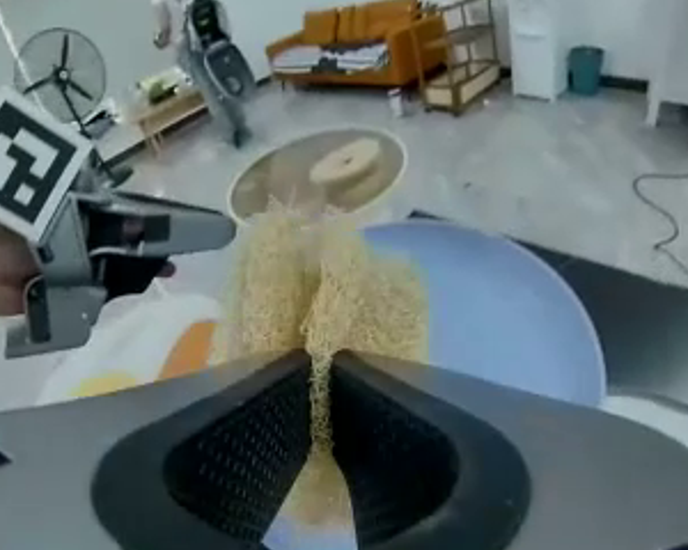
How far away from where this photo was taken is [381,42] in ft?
6.98

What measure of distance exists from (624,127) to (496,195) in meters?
0.92

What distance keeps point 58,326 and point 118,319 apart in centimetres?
116.1

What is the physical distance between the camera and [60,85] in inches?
72.90

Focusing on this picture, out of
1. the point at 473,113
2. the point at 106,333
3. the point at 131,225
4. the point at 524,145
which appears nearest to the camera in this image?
the point at 131,225

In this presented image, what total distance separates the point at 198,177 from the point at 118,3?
2.00 metres

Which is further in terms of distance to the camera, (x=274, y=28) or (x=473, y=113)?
(x=274, y=28)

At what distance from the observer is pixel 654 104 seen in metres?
1.29

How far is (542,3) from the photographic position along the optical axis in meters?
1.36

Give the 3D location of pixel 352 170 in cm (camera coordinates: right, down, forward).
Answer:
(2.1, -25.6, 83.1)

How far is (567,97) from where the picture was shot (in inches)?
68.25

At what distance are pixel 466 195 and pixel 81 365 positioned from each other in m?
1.63

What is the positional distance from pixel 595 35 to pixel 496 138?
3.353 ft

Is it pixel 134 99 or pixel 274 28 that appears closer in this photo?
pixel 134 99

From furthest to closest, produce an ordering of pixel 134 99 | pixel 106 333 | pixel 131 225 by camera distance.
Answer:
pixel 134 99 → pixel 106 333 → pixel 131 225

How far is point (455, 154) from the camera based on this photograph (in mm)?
1636

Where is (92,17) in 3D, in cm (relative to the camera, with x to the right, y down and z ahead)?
(-226.3, -212.4, 206.6)

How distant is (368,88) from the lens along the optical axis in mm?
2545

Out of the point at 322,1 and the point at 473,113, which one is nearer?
the point at 473,113

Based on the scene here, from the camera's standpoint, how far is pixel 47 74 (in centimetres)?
174.8

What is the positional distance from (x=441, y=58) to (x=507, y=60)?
49.9 centimetres

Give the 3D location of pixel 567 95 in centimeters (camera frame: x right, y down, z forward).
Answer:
(142.7, -104.4, 175.4)

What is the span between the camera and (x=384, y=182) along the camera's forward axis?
3.001 ft
